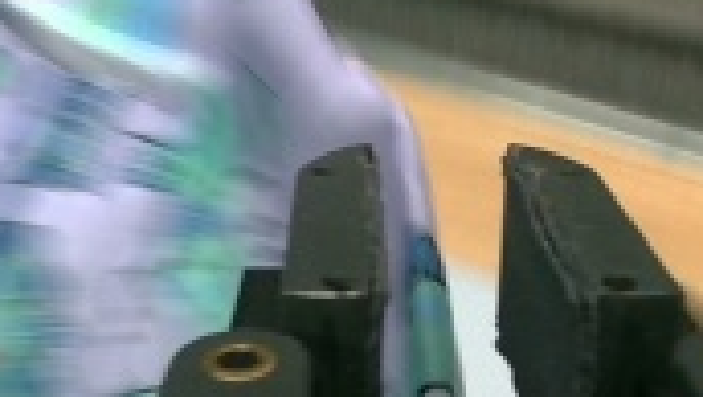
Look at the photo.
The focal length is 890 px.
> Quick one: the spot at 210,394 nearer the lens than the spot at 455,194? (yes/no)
Yes
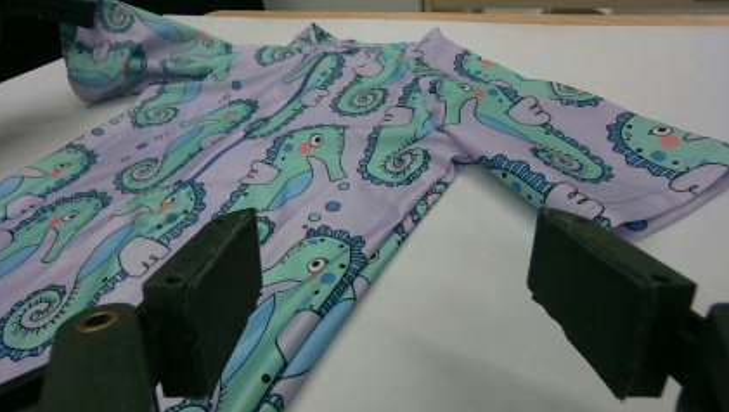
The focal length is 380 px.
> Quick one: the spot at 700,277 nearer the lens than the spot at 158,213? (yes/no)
Yes
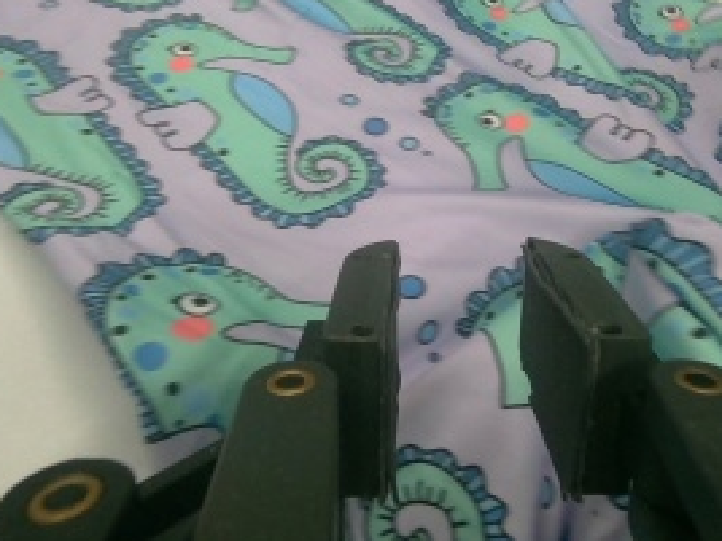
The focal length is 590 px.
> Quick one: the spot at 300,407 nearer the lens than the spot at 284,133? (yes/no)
Yes
